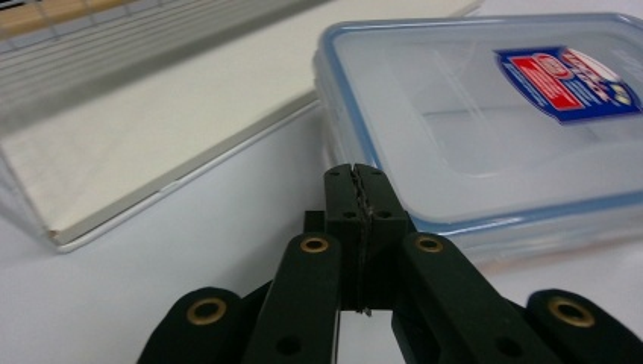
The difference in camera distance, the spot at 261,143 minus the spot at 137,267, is 5 cm.
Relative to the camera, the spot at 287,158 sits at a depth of 19 cm.
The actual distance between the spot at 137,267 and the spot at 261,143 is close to 9 cm.
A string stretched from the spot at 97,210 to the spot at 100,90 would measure 9 cm.
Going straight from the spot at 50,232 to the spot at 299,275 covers 14 cm.
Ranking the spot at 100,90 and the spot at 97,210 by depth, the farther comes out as the spot at 100,90.
